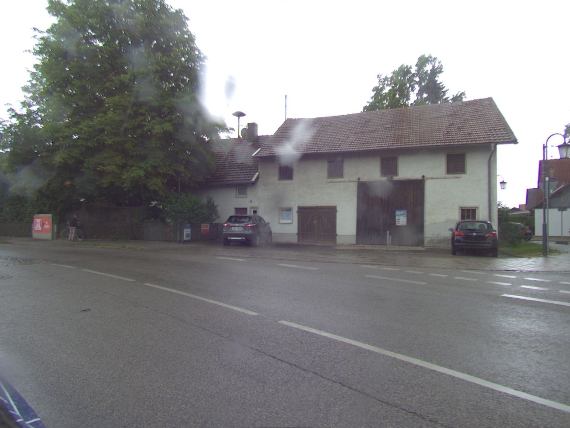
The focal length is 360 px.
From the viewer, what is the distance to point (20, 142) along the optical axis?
722 inches

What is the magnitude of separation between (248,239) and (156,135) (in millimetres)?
6506

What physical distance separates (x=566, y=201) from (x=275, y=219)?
98.9 feet

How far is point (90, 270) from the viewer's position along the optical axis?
10.2m

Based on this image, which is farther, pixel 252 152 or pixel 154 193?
pixel 252 152

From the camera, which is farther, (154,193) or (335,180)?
(335,180)

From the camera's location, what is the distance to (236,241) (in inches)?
680

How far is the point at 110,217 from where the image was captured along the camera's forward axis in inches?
839

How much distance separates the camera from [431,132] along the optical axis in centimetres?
1986

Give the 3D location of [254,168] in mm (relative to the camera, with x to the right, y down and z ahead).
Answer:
(-1991, -2952, 23788)

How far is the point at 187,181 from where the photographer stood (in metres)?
20.2

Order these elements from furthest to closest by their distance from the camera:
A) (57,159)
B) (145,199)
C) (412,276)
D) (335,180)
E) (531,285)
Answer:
(335,180), (145,199), (57,159), (412,276), (531,285)

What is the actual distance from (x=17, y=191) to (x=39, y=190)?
4.30ft

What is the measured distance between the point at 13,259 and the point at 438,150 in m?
20.0

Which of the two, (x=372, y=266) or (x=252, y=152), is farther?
(x=252, y=152)

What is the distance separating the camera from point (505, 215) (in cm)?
1961

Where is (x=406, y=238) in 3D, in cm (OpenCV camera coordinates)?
(663, 128, 1935)

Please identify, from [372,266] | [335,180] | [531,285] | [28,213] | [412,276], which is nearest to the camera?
[531,285]

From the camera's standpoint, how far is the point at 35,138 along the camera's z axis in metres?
18.1

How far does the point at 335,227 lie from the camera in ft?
68.2

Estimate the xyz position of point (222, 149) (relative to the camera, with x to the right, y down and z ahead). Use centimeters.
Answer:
(-419, -420, 2383)

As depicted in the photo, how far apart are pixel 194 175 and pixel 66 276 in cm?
1272

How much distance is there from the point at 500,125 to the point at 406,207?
6422 mm
